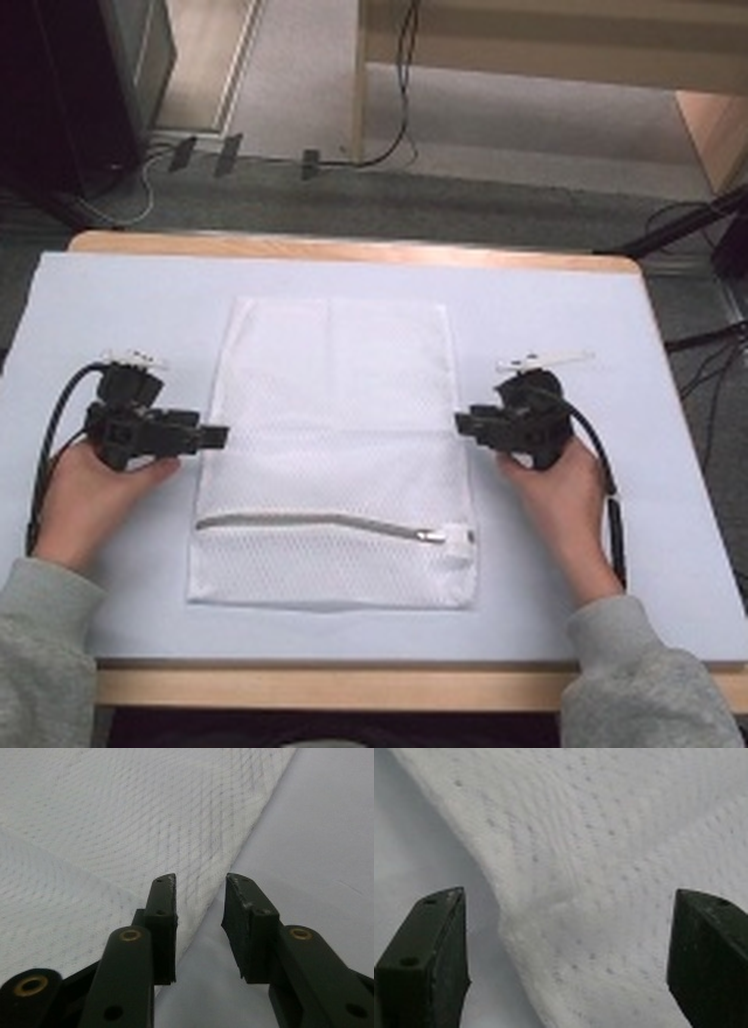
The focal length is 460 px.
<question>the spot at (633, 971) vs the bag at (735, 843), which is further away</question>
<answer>bag at (735, 843)</answer>
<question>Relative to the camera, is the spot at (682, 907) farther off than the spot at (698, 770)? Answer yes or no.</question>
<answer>no</answer>
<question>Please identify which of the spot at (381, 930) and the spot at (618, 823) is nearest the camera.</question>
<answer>spot at (381, 930)</answer>
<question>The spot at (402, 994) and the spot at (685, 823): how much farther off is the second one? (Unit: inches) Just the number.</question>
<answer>4.3</answer>
